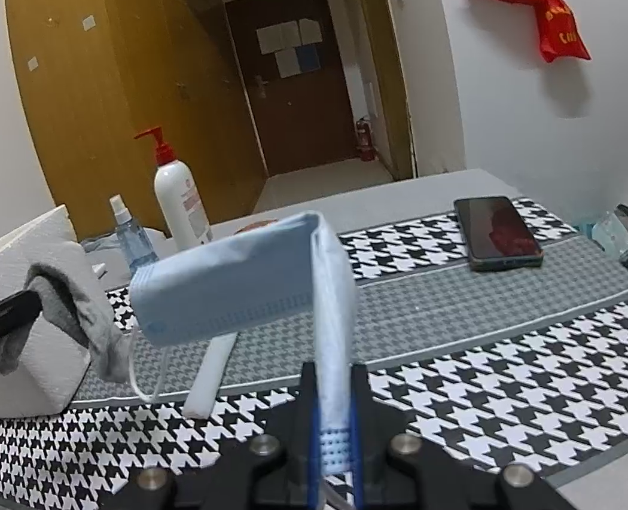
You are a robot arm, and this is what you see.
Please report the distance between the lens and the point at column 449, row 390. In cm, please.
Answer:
Close to 21.9 centimeters.
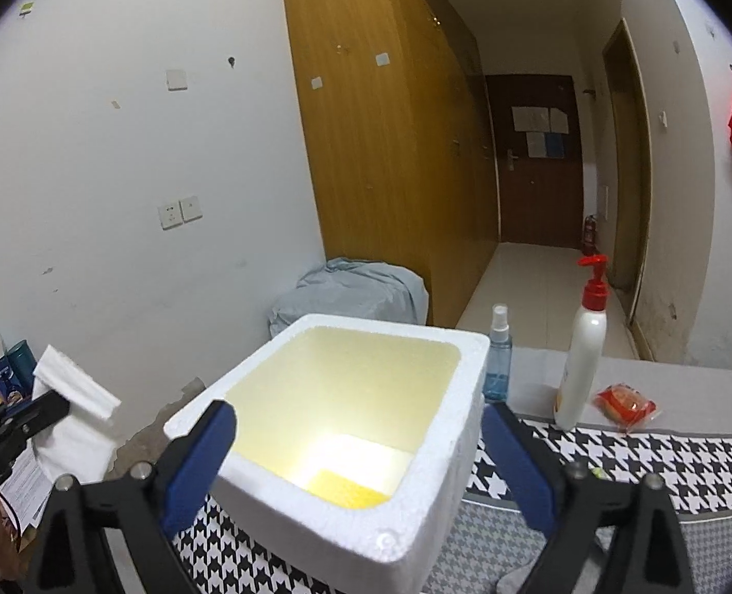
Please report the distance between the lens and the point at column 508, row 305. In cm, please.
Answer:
Close to 215.5 centimeters.
